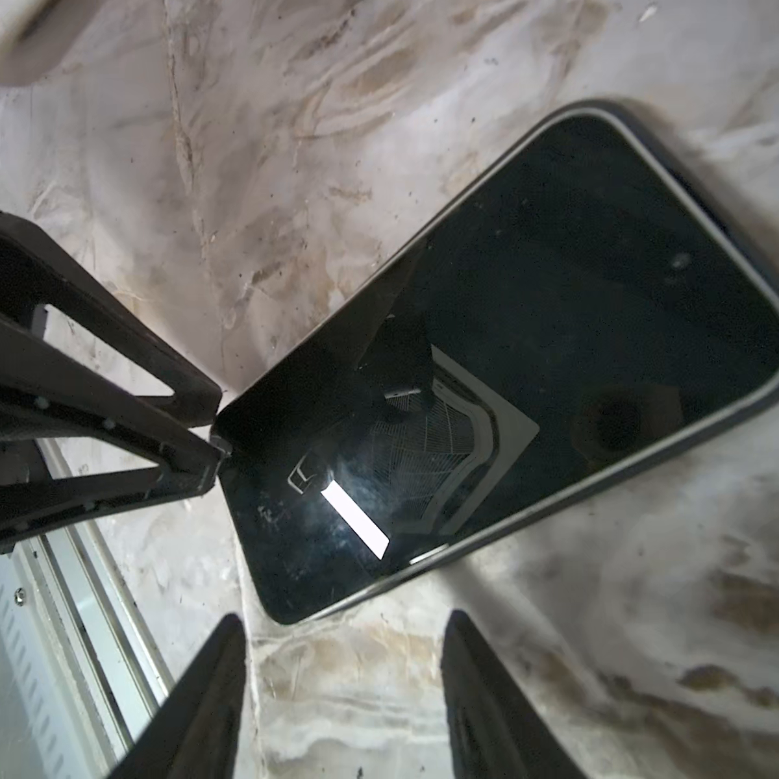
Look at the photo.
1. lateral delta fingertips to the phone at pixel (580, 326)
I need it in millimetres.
right by 57
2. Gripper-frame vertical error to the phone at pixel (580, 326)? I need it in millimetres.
up by 53
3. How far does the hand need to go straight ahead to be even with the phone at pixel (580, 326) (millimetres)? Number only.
36
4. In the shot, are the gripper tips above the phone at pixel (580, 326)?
no
